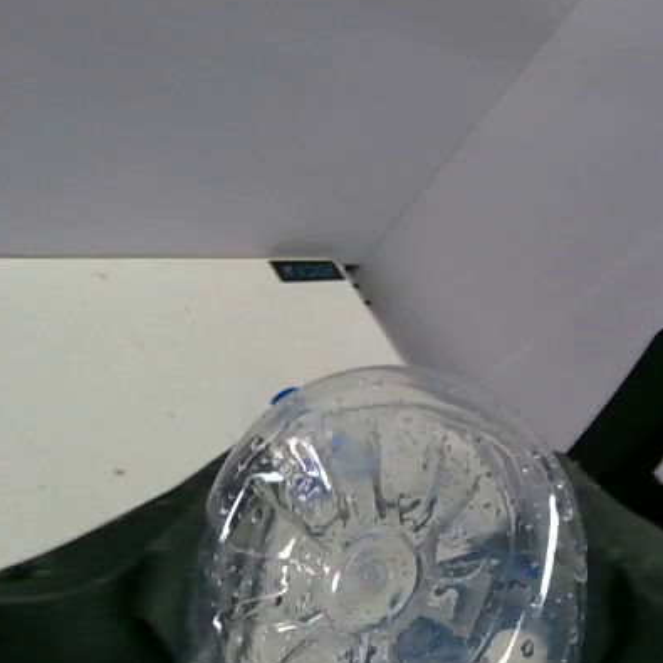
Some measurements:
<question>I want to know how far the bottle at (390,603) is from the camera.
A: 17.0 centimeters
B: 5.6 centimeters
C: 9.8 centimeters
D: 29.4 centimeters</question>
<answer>C</answer>
